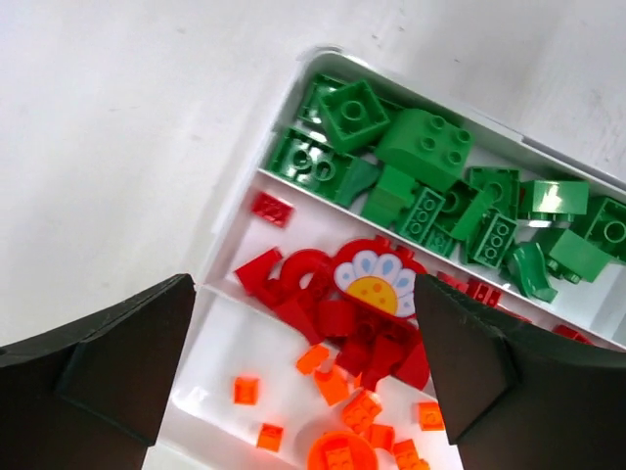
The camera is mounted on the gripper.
- If the small orange lego at x=270, y=436 were turned to face toward the green brick at x=426, y=147, which way would it face in the image, right or left? Return JSON.
- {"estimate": "right"}
- To shift the view from the small orange lego at x=270, y=436 toward the small orange brick at x=428, y=413, should the camera pan right or left? Return JSON.
- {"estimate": "right"}
- If air were blown at the small orange brick at x=428, y=413 from the outside inward toward the photo's middle, which way would the small orange brick at x=428, y=413 be pushed, left or right? Return JSON.
- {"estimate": "left"}
- Is a rightward sweep from the image centre the one that risks meeting the green brick at x=426, y=147? Return JSON.
- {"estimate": "yes"}
